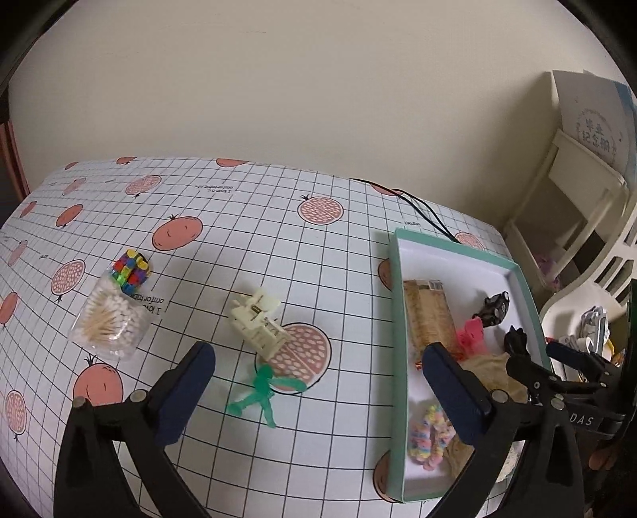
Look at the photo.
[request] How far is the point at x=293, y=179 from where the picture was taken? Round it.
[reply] Depth: 39 cm.
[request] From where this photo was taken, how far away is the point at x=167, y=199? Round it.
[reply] The depth is 32 cm.
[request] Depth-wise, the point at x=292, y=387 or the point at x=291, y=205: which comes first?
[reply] The point at x=292, y=387, it seems.
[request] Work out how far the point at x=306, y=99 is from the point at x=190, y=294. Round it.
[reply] That's roughly 39 cm.
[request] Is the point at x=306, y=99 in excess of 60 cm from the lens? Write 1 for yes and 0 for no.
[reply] 0
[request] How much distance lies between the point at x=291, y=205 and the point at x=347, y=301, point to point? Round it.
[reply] roughly 17 cm
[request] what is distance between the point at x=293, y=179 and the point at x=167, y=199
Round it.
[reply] The distance is about 21 cm.
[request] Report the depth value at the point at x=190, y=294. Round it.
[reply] It's roughly 22 cm from the lens.
